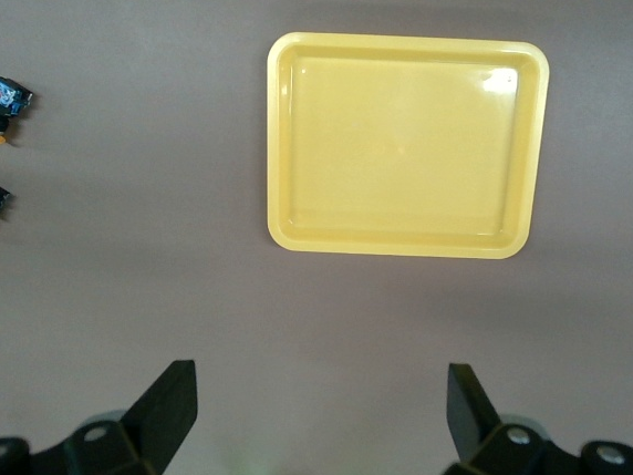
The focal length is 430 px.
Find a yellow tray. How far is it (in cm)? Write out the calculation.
Location: (404, 140)
Edge pixels: (268, 140), (537, 151)
Apparent span = √((537 − 268)² + (151 − 140)²) = 269 px
Real span ≈ 33.0 cm
Depth = focal length × real span ÷ apparent span = 430 × 33.0 ÷ 269 = 52.8 cm
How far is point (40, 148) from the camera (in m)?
0.554
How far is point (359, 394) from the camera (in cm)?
62.3
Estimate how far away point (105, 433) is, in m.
0.106
